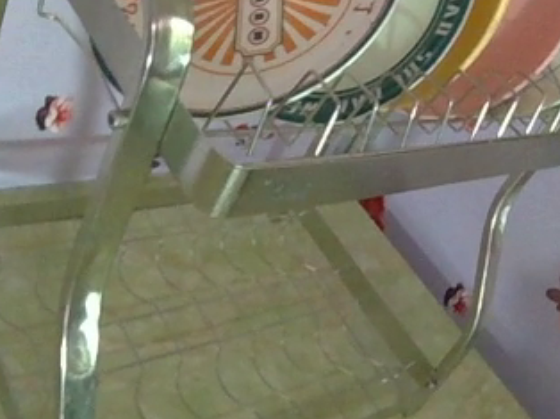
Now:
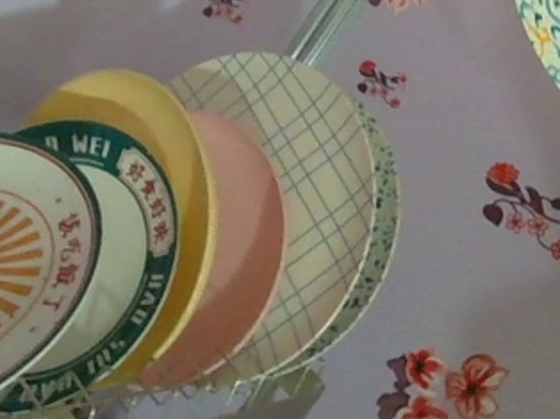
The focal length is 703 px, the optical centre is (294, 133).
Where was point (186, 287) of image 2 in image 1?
out of view
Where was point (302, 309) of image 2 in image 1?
out of view
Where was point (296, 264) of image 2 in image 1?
out of view
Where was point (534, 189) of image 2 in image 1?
out of view
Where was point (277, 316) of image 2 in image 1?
out of view
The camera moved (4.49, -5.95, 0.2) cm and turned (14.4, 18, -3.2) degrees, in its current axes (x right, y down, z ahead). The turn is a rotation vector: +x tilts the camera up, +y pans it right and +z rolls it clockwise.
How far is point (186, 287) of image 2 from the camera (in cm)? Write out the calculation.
Same point in image 1: out of view, so can't triangulate
Depth ≈ 39.1 cm
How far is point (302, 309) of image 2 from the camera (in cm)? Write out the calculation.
Same point in image 1: out of view, so can't triangulate
Depth ≈ 46.7 cm
